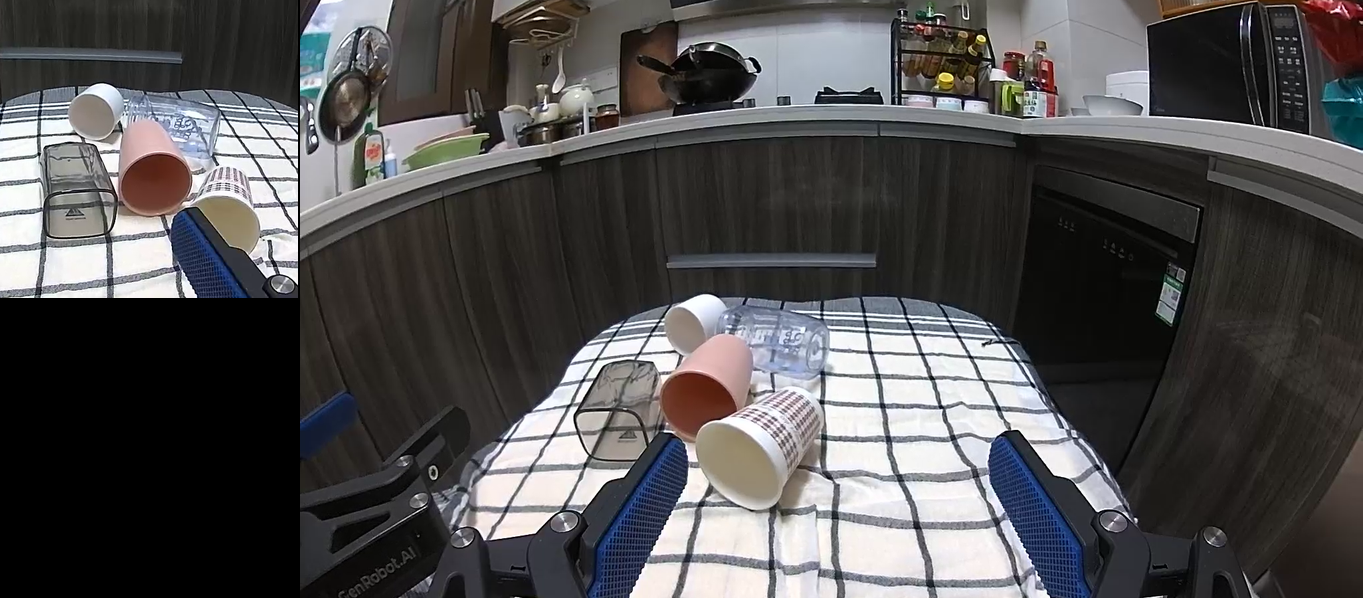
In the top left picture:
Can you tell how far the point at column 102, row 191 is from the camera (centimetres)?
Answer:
The camera is 38.4 cm from the point at column 102, row 191.
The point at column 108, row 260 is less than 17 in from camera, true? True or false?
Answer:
True
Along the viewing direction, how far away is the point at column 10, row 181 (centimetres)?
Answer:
Approximately 38.6 cm.
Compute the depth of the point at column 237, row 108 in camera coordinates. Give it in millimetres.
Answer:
639 mm from the camera.
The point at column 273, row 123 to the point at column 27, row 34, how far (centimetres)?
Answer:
That's roughly 79.3 cm.
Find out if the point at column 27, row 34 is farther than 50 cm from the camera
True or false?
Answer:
True
